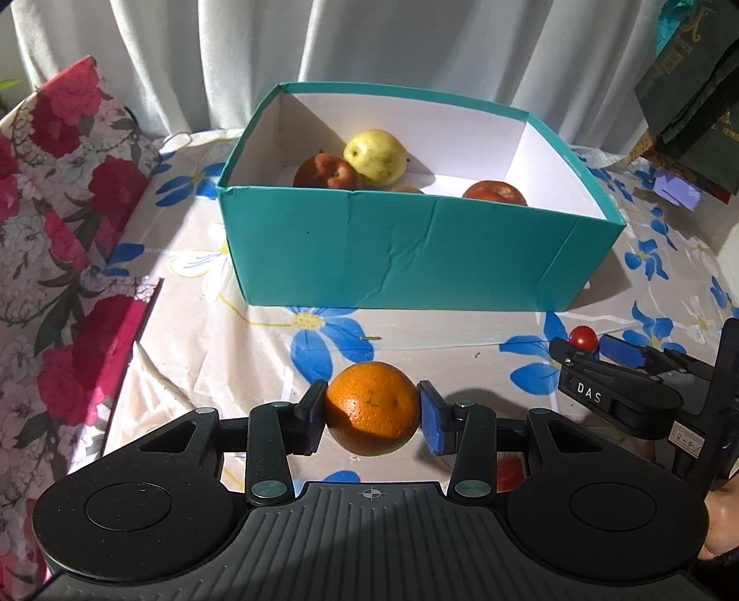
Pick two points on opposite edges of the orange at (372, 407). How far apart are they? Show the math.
Physical size ≈ 3.6 cm
Edge pixels: (372, 361), (372, 456)
Size in the image = 456 - 361 = 95 px
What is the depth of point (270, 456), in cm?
7.2
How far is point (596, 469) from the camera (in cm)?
6.0
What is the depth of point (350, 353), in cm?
24.4
